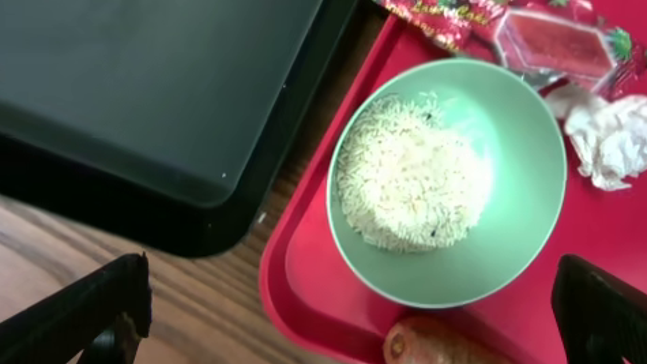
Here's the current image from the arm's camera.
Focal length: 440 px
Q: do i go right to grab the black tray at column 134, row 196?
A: nope
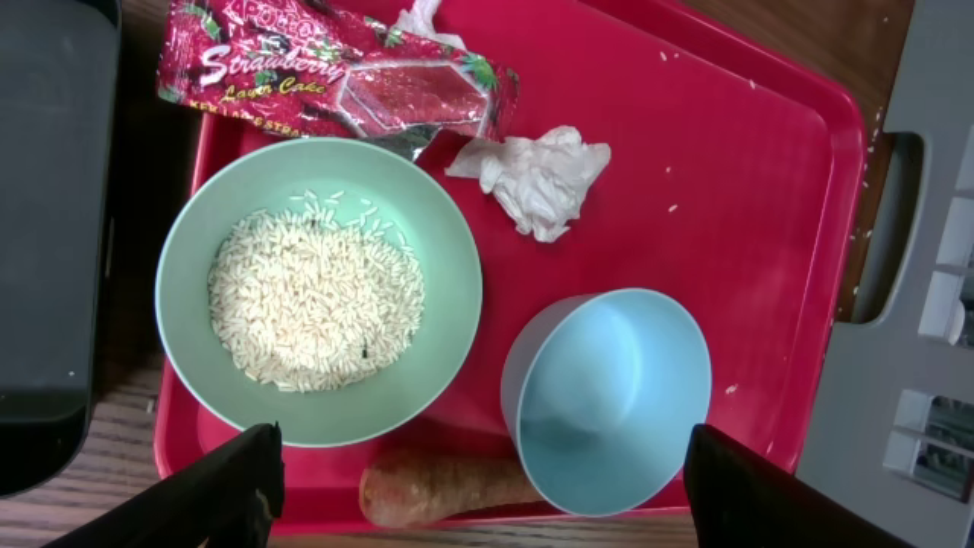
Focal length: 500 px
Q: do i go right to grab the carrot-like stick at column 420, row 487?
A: nope
